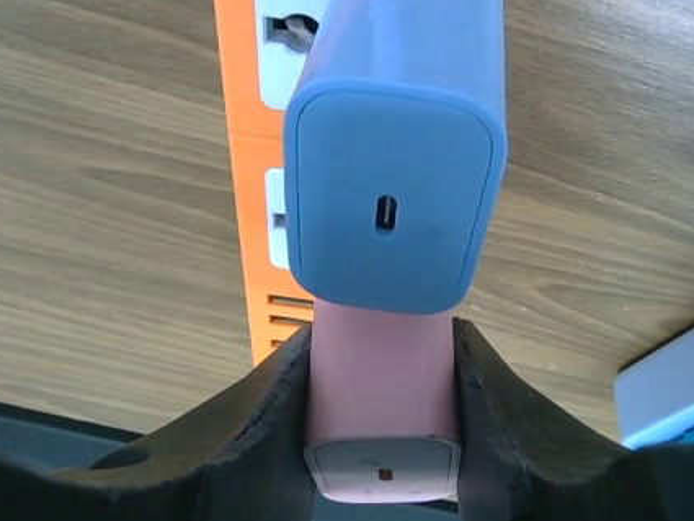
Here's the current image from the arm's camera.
Tell me: the point at (195, 418) or the point at (596, 147), which is nearer the camera? Tell me briefly.

Going with the point at (195, 418).

Which is the more faraway one, the point at (75, 82) or the point at (288, 463)? Tell me briefly.

It would be the point at (75, 82).

What's the range from the camera to the point at (49, 72)? Tell me briefly.

Close to 0.169 m.

How far is the point at (317, 368) from where the picture was taken? Tell me briefly.

That's 0.121 m.

